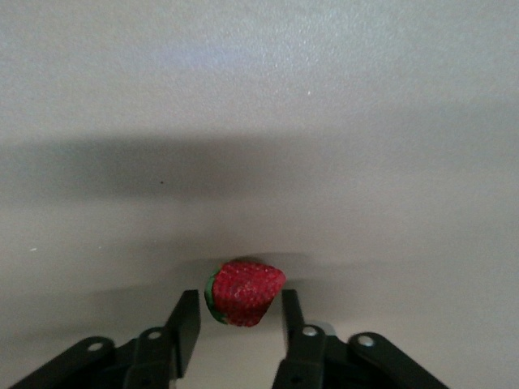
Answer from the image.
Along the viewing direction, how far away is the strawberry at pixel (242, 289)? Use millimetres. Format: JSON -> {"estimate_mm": 139}
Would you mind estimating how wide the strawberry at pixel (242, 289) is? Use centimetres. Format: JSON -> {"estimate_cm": 2.9}
